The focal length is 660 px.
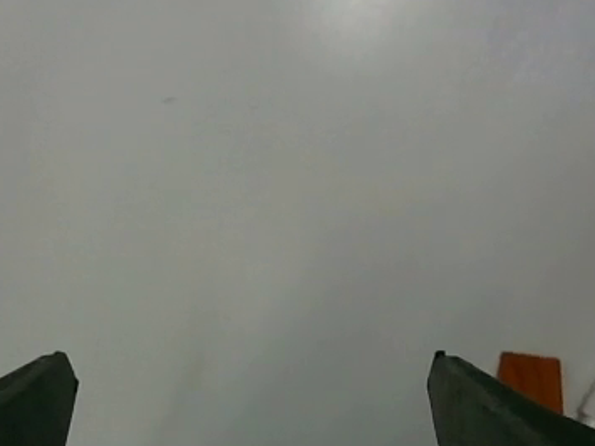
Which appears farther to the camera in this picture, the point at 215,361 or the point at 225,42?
the point at 215,361

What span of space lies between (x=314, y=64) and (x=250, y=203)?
0.072 metres

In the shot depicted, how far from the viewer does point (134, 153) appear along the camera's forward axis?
326 mm

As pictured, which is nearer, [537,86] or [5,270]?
[537,86]

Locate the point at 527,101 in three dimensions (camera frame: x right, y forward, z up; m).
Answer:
(0.104, 0.306, 0.055)

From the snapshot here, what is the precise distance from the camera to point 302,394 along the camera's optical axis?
0.338 m

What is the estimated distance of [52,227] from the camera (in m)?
0.335

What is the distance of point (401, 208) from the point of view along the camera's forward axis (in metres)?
0.318

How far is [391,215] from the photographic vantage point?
1.049ft

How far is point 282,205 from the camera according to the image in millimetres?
323

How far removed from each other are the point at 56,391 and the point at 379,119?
0.217 meters

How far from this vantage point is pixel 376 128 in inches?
12.36

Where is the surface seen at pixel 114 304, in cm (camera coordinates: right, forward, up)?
(-9.6, 33.9, -4.3)

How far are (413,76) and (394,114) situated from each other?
1.9 cm

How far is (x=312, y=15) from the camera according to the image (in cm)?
30.9

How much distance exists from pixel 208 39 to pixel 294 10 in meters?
0.042

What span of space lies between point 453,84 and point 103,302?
20.4 cm

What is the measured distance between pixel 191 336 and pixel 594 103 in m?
0.222

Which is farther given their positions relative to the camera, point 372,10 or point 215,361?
point 215,361

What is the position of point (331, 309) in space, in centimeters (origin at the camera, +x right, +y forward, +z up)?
(1.7, 32.9, -4.4)

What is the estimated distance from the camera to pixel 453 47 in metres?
0.305
